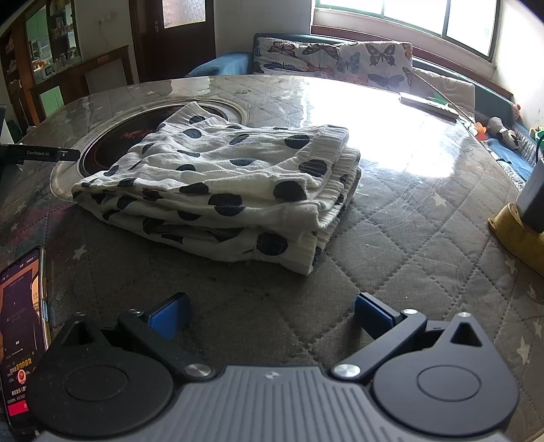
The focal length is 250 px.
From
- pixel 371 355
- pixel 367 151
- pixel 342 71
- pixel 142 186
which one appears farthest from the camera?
pixel 342 71

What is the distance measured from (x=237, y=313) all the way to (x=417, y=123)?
1.533 feet

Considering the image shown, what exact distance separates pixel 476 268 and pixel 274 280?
0.19 m

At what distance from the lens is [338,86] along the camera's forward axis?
51.6 cm

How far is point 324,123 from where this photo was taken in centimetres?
35.8

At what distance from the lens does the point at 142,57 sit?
1.75 meters

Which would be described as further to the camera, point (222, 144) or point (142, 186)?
point (222, 144)

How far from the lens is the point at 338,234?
20.0 cm

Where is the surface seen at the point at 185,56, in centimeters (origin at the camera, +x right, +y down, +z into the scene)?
(-81.6, -168.9, 184.2)

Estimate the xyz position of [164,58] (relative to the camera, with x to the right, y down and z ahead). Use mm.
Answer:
(-1069, -1759, 1875)

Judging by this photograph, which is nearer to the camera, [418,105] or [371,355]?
[371,355]

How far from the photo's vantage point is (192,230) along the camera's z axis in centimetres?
17.6

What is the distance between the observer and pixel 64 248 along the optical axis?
6.61 inches

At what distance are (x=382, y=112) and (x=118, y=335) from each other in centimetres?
51.3

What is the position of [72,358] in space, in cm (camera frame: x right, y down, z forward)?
(-5.7, 3.5, 4.9)

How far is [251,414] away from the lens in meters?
0.04

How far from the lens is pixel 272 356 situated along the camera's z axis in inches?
5.21

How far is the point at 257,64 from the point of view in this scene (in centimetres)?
147.8

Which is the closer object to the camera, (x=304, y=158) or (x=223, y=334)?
(x=223, y=334)

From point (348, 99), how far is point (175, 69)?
228.7cm

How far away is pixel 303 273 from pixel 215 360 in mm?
79

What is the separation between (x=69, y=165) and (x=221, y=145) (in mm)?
249

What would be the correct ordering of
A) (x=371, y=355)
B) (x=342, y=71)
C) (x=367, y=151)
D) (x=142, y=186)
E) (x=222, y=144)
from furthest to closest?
(x=342, y=71) → (x=367, y=151) → (x=222, y=144) → (x=142, y=186) → (x=371, y=355)
